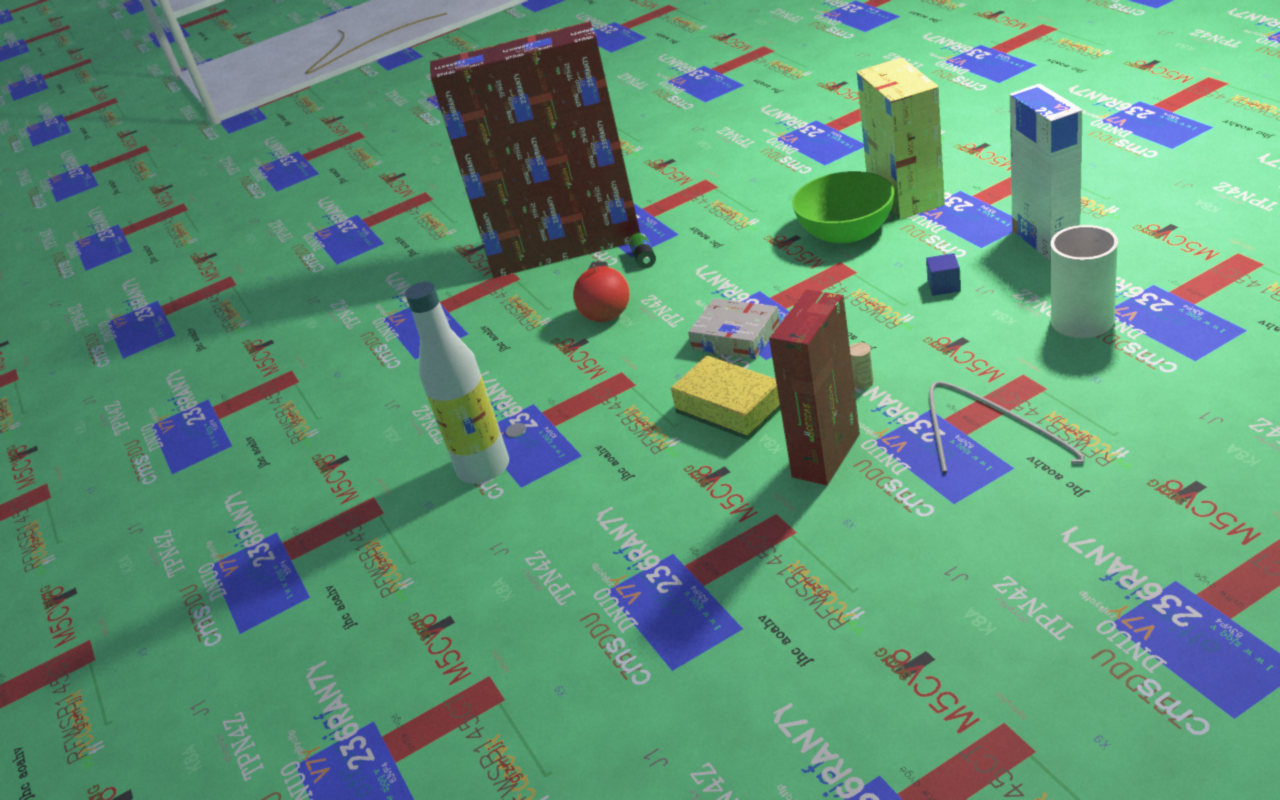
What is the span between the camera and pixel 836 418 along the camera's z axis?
123.4 cm

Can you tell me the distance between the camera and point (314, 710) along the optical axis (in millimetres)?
1147

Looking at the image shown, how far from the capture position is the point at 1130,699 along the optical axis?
98.9 centimetres

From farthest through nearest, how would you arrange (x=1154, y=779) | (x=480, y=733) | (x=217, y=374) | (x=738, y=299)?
1. (x=217, y=374)
2. (x=738, y=299)
3. (x=480, y=733)
4. (x=1154, y=779)

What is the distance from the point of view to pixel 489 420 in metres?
1.328

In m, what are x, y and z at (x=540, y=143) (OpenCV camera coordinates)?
(-0.125, -0.323, 1.588)

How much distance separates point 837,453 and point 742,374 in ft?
0.516

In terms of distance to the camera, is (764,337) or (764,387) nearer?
(764,387)

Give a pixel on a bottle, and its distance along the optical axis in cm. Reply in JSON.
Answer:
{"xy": [456, 392], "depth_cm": 128.4}

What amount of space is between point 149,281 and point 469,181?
59.5cm

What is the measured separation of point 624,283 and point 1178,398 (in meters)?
0.636

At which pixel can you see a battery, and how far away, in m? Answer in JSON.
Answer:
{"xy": [642, 250], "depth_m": 1.622}

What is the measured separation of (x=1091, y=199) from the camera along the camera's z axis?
1.559m

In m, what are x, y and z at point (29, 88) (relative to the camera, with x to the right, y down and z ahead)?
(-1.310, -0.668, 2.705)

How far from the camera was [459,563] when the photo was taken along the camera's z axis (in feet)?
4.145

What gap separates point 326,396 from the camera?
5.075 ft

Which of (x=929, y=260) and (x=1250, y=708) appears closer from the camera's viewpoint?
(x=1250, y=708)

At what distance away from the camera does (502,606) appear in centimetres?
120.4

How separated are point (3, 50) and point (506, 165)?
6.477 ft
